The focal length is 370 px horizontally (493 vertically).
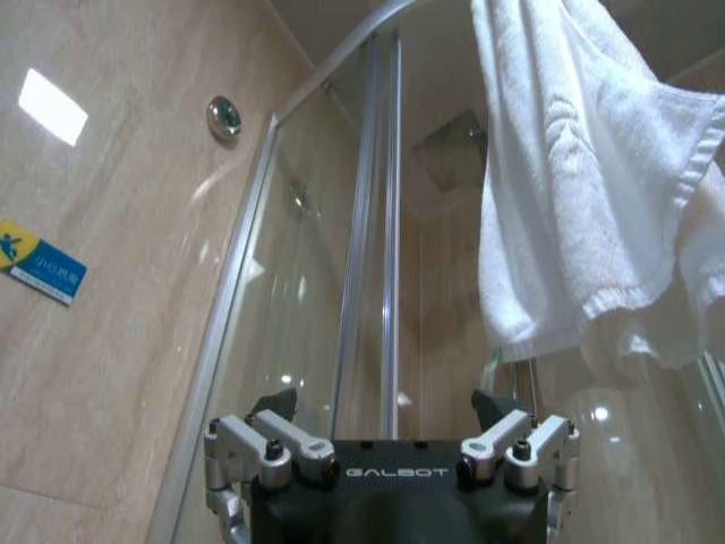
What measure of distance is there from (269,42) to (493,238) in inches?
37.41

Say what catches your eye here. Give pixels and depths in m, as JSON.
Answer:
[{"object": "hanging white towel", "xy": [578, 183], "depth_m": 0.381}]

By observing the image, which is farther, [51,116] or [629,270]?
[51,116]

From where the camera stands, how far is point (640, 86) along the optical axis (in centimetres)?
37.3

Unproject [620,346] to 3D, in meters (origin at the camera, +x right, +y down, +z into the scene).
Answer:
(0.240, 0.049, 0.338)

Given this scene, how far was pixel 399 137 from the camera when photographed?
0.679 metres

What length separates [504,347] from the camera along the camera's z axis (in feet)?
1.547

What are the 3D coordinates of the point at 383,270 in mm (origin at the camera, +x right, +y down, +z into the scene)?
(30, -7, 550)

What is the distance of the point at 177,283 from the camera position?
0.754 meters

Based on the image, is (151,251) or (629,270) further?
(151,251)

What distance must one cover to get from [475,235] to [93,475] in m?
1.300

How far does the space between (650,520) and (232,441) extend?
108.9cm

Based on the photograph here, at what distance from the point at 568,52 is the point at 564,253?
0.780 ft

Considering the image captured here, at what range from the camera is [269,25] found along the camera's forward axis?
119.4 cm

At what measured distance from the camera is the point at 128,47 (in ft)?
2.604

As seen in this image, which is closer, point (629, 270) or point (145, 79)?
point (629, 270)

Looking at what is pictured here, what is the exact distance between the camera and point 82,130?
0.682 metres

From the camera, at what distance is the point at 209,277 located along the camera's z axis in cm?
81.3
